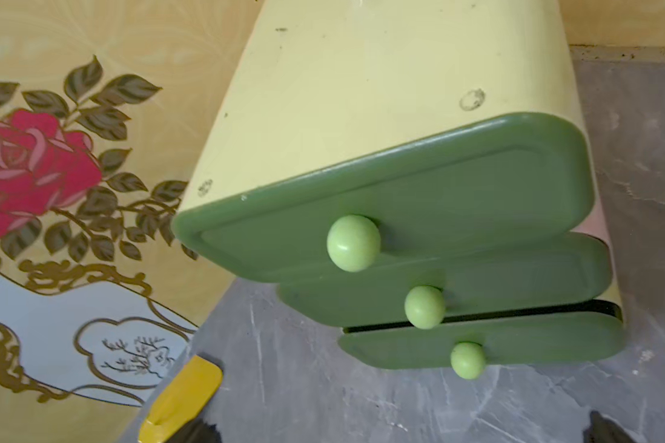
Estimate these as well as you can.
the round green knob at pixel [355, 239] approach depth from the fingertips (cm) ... 8.8
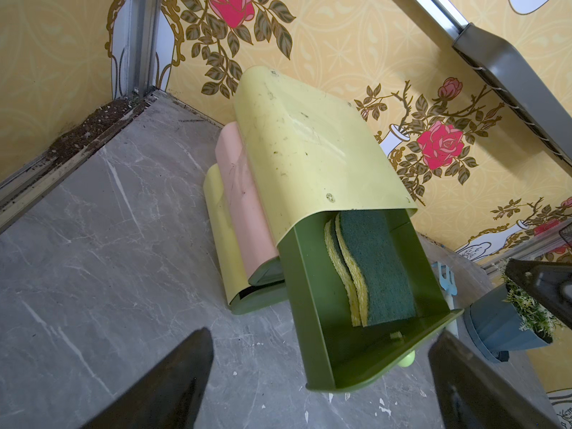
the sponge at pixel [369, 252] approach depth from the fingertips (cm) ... 16.4
